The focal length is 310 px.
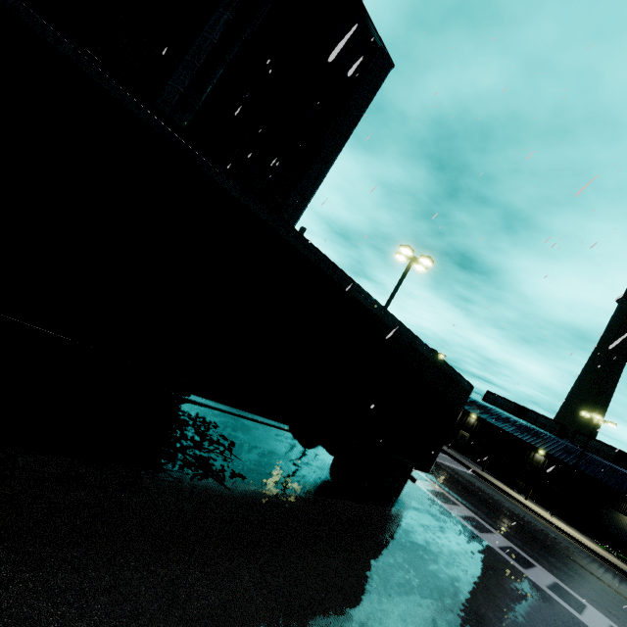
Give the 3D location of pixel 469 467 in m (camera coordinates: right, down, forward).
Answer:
(14.54, 14.36, 29.17)

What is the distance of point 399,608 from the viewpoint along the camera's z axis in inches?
179

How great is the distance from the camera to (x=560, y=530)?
77.4ft

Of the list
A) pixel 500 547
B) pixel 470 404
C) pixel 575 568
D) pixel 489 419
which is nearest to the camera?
pixel 500 547

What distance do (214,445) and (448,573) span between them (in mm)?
5538

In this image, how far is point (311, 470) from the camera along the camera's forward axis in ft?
25.0

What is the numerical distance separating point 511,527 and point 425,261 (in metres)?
13.8

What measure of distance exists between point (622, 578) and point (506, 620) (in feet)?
73.8

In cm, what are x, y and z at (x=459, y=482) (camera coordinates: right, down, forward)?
(889, 1026, 1903)

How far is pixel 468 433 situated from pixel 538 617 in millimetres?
47031

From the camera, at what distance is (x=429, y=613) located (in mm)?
4848

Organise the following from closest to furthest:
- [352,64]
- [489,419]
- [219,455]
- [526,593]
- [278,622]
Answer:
1. [278,622]
2. [219,455]
3. [526,593]
4. [352,64]
5. [489,419]

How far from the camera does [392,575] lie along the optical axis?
5277mm

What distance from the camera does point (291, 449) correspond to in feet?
27.1

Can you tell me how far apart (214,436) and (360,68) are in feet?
50.0

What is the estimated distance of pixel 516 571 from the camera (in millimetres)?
9117

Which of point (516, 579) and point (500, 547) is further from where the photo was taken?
point (500, 547)

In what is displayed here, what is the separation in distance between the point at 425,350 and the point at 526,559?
9674mm

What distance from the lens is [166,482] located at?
4316 millimetres

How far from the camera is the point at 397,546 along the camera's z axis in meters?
6.40

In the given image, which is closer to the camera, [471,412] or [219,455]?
[219,455]

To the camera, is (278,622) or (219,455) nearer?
(278,622)

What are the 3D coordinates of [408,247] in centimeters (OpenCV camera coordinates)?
(530, -371, 1758)
